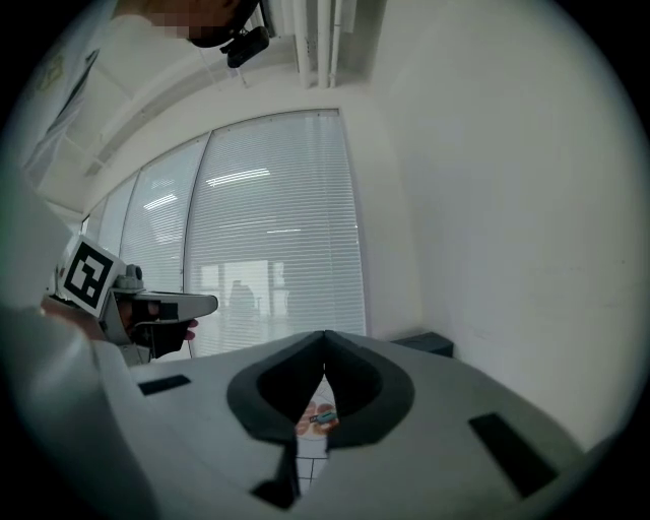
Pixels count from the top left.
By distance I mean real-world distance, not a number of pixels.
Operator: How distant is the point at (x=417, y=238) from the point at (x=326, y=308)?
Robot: The 3D distance between the point at (x=326, y=308) and the point at (x=417, y=238) comes to 58.1 centimetres.
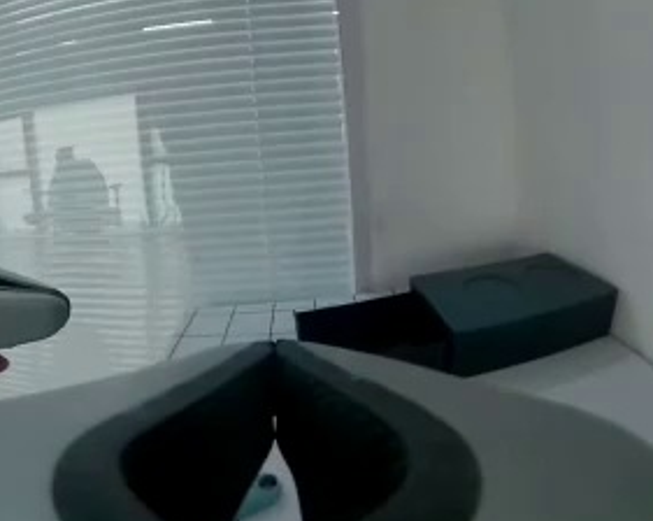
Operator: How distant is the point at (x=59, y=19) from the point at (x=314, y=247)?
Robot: The 3D distance between the point at (x=314, y=247) and the point at (x=59, y=19) comes to 63.9 centimetres.
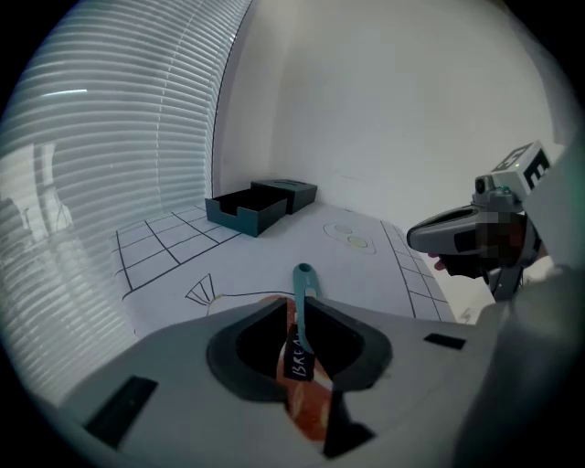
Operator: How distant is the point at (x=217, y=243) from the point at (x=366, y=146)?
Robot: The 3D distance between the point at (x=366, y=146) and the point at (x=217, y=243) comes to 56.3 centimetres.
